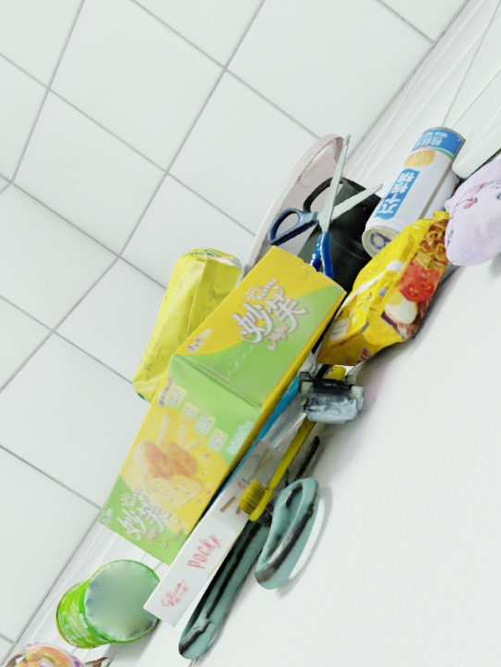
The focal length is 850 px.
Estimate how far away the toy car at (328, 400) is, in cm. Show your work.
Opposite edges: (302, 399), (364, 399)
Real size across the view ~ 4.3 cm
Size in the image = 364 - 302 = 62 px
Distance from the camera = focal length * real size / size in the image = 850 * 4.3 / 62 = 59.0 cm
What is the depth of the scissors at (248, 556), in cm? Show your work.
Opposite edges: (314, 436), (189, 660)
Real size across the view ~ 16.9 cm
Size in the image = sqrt((314 - 189)**2 + (660 - 436)**2) = 257 px
Distance from the camera = focal length * real size / size in the image = 850 * 16.9 / 257 = 55.9 cm
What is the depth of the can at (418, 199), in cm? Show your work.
Opposite edges: (452, 129), (372, 257)
Real size across the view ~ 13.5 cm
Size in the image = sqrt((452 - 372)**2 + (257 - 129)**2) = 151 px
Distance from the camera = focal length * real size / size in the image = 850 * 13.5 / 151 = 76.0 cm
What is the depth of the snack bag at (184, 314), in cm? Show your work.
Opposite edges: (235, 257), (135, 391)
Real size across the view ~ 17.2 cm
Size in the image = sqrt((235 - 135)**2 + (391 - 257)**2) = 167 px
Distance from the camera = focal length * real size / size in the image = 850 * 17.2 / 167 = 87.5 cm
